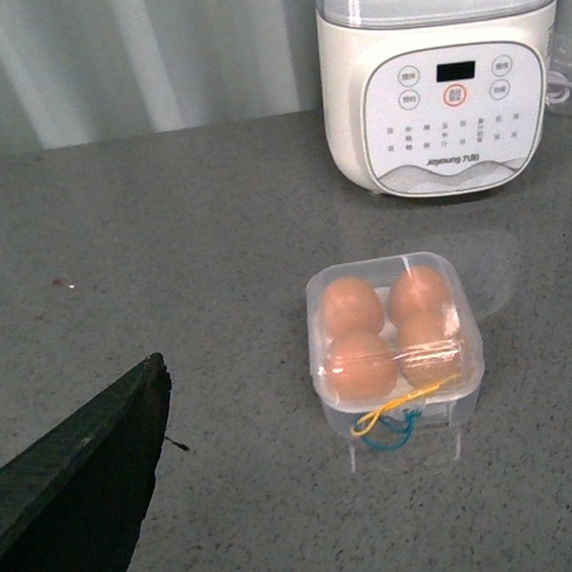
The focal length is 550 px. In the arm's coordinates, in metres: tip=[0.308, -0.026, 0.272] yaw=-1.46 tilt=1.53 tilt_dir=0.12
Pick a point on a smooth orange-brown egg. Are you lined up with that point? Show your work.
Smooth orange-brown egg: pixel (359, 367)
Spot straight below the gripper: below the picture
Error right in the picture: about -0.013 m
Error up in the picture: about 0.144 m
Picture right, in the arm's axes = (cos(yaw), sin(yaw)) = (cos(-1.46), sin(-1.46)) = (0.111, -0.994)
Picture up, in the arm's axes = (-sin(yaw), cos(yaw)) = (0.994, 0.111)
Move = error right * picture right + error up * picture up = -0.013 * (0.111, -0.994) + 0.144 * (0.994, 0.111) = (0.142, 0.029) m
Goal = tip + move = (0.308, -0.026) + (0.142, 0.029) = (0.450, 0.003) m
Distance to move = sqrt(0.142^2 + 0.029^2) = 0.145 m
Lined up (within 0.02 m)? 0.145 >= 0.02, so no
